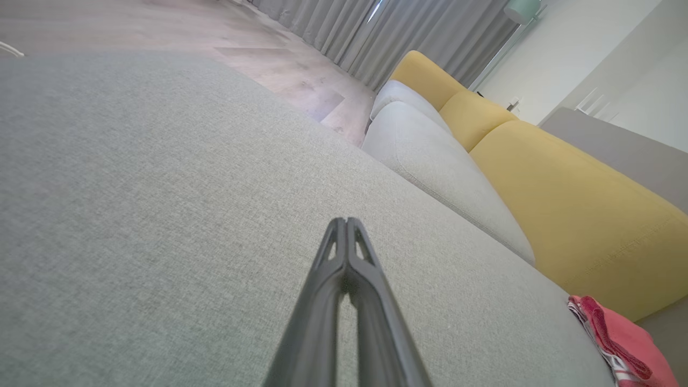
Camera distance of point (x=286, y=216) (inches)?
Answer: Estimated at 8.8 in.
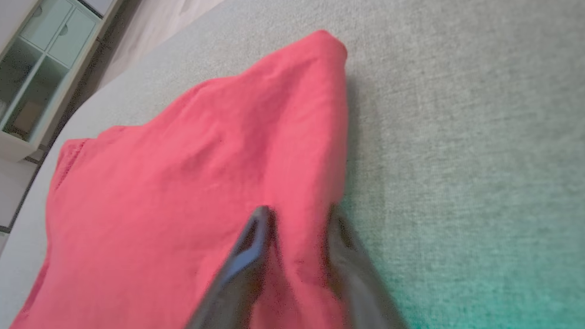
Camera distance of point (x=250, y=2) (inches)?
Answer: Estimated at 9.7 in.
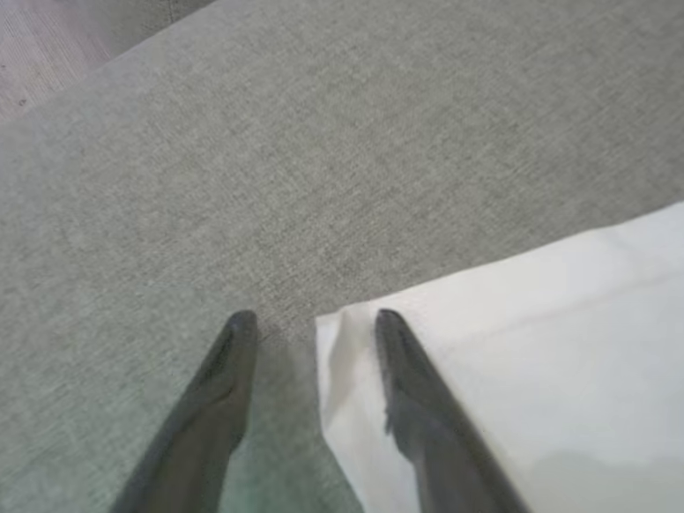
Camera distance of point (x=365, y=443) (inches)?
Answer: Estimated at 3.8 in.
